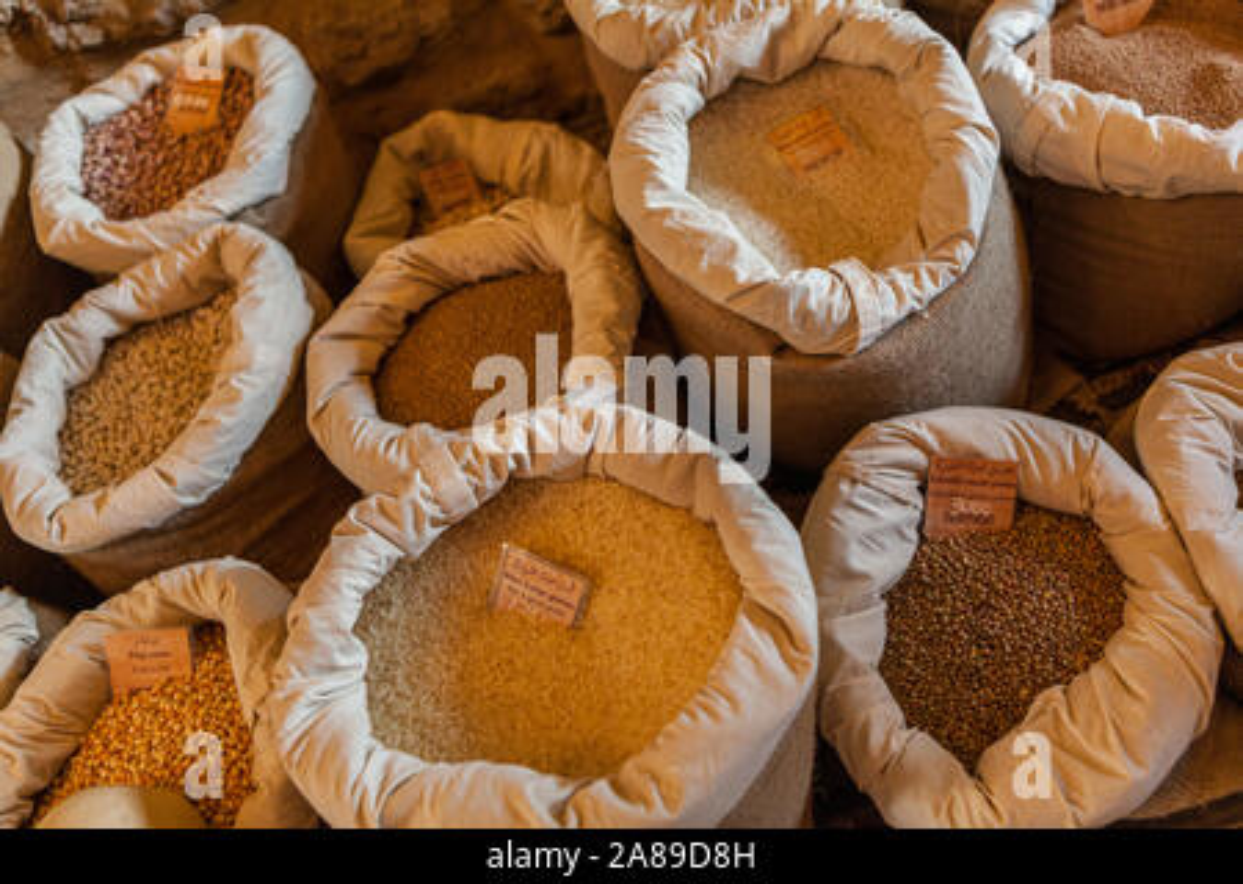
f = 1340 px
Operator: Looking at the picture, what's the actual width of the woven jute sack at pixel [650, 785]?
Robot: 16.4 inches
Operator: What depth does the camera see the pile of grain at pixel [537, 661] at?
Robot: 45.3 inches
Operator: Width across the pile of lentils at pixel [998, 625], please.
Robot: 9.1 inches
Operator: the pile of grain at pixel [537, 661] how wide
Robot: 12.9 inches
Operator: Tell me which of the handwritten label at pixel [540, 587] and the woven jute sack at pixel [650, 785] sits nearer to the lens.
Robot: The woven jute sack
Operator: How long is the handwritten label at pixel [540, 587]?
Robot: 3.2 inches
